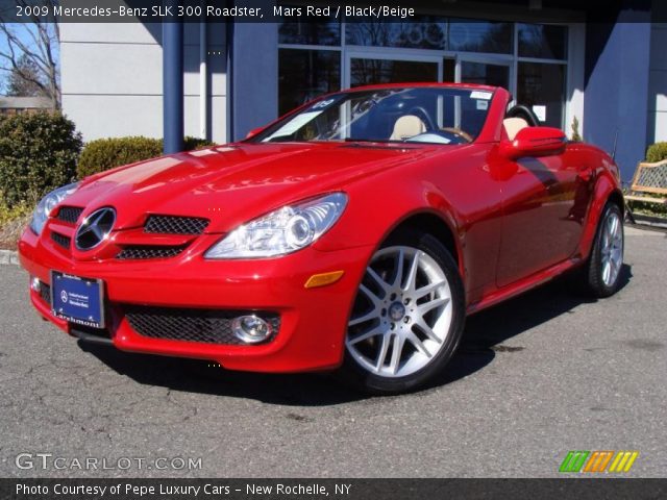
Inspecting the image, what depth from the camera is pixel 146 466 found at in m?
2.68

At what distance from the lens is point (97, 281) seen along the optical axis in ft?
9.98

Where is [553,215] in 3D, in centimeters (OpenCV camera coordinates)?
(131, -21, 446)

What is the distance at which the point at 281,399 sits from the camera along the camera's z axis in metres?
3.34

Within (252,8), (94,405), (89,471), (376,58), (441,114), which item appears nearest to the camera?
(89,471)

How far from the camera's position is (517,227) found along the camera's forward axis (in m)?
4.05

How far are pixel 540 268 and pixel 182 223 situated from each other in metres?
2.33

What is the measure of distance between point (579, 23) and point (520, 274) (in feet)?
32.5

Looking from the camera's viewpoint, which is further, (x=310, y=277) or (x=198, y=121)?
(x=198, y=121)

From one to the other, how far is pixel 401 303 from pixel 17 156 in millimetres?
6758

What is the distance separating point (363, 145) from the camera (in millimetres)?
4121

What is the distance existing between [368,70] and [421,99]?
24.9 feet

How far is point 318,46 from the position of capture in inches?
453

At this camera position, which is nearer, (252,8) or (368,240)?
(368,240)

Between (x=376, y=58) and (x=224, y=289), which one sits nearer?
(x=224, y=289)

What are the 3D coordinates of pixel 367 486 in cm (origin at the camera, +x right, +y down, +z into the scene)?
(11, 80, 254)

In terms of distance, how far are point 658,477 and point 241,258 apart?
1.69 metres

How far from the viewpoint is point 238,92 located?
9.43 m

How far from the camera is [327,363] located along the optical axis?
3014 millimetres

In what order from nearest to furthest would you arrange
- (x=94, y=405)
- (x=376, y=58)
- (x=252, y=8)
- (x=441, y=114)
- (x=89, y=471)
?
1. (x=89, y=471)
2. (x=94, y=405)
3. (x=441, y=114)
4. (x=252, y=8)
5. (x=376, y=58)

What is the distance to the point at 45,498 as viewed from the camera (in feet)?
8.07

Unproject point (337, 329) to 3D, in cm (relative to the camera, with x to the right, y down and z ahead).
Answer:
(1, 32, 300)

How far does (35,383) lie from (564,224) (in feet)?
10.3
